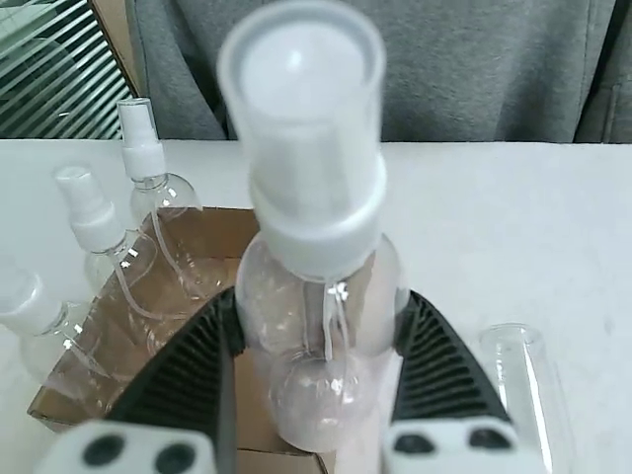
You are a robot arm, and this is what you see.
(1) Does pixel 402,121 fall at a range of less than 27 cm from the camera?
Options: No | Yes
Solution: No
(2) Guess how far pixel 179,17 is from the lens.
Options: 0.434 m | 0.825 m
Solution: 0.434 m
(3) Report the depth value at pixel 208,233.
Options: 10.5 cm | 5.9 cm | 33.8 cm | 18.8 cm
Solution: 33.8 cm
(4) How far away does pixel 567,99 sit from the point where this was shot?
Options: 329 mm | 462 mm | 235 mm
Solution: 462 mm
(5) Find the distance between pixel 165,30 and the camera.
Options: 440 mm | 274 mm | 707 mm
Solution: 440 mm
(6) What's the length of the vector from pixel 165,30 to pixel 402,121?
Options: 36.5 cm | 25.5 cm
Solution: 25.5 cm
